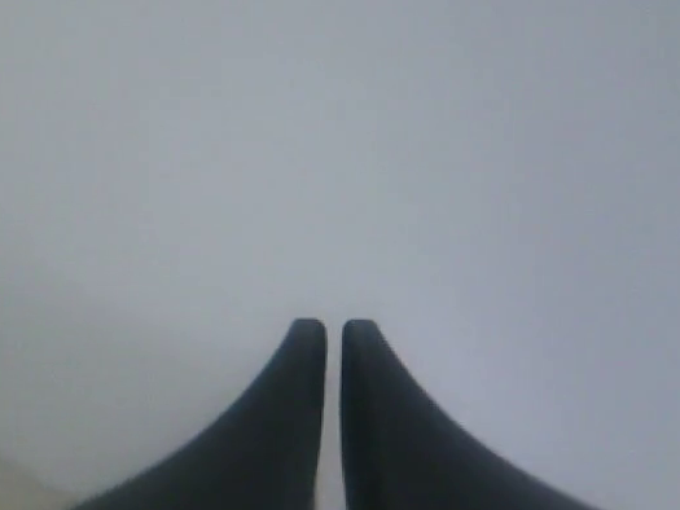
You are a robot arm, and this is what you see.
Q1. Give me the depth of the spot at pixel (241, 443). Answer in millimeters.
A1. About 73 mm.

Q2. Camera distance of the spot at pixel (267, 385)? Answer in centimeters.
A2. About 9.0 cm.

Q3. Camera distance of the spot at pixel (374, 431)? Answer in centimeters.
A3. About 8.2 cm.

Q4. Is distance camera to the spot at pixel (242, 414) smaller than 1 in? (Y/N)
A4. N.

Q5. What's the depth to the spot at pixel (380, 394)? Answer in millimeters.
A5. About 90 mm.

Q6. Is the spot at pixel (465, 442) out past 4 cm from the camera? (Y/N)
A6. Y.

